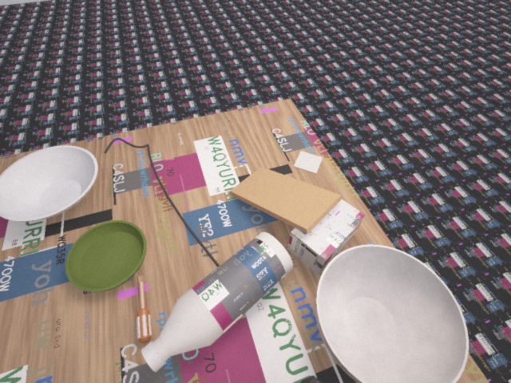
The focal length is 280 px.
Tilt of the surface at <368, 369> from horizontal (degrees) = 39
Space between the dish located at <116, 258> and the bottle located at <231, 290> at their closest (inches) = 3
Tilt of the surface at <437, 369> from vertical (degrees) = 27
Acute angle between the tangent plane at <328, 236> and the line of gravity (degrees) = 90
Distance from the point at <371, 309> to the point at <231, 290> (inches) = 8
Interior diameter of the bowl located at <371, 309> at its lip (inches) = 6
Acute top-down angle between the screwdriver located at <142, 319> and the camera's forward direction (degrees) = 18
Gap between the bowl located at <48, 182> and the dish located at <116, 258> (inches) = 2
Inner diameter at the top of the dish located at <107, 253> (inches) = 4
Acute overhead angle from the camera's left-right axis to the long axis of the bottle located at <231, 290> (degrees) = 42
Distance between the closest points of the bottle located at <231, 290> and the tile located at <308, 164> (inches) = 7
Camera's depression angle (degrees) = 53
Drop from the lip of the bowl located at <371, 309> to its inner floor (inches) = 3
